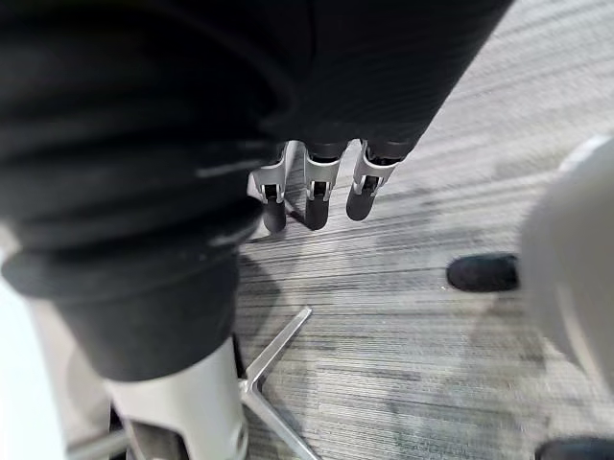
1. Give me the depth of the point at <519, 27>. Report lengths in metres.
0.502
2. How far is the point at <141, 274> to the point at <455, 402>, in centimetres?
59.9
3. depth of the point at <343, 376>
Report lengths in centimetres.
58.2
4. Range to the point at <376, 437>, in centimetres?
54.4
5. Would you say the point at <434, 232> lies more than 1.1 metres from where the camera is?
No
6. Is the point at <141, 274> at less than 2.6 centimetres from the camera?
No
